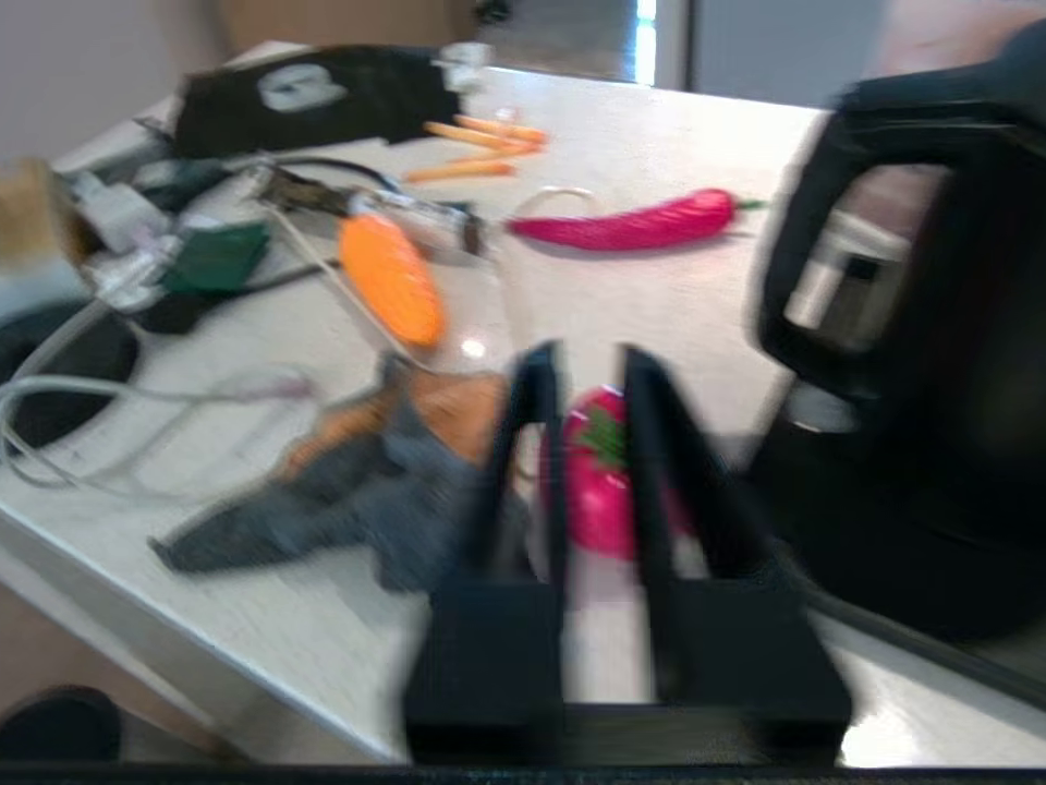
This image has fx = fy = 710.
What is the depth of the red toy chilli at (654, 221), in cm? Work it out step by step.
True span ~ 16.7 cm
Opposite edges: (540, 239), (762, 206)
Apparent span = sqrt((762 - 540)**2 + (239 - 206)**2) = 224 px
Depth = focal length * true span / apparent span = 710 * 16.7 / 224 = 52.9 cm
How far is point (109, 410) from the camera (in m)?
0.451
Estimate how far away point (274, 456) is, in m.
0.408
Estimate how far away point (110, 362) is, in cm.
46.4
